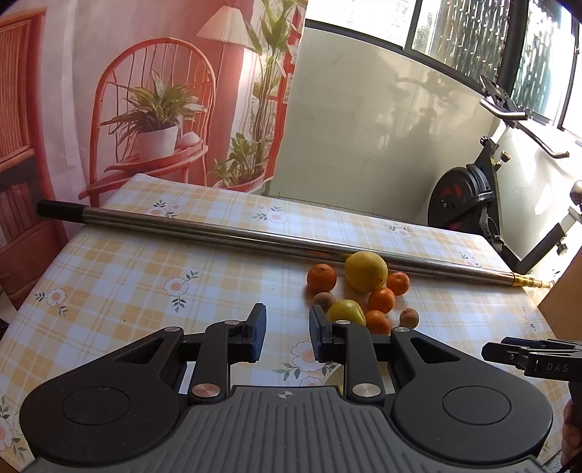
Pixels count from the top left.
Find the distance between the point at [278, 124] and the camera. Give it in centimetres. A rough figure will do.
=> 114 centimetres
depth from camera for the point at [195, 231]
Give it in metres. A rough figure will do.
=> 0.38 metres
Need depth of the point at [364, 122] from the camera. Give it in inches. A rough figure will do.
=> 51 inches
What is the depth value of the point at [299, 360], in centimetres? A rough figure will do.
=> 27 centimetres
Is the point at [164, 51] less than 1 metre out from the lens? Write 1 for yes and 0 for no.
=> 1
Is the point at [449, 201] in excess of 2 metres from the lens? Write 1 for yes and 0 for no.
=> 0
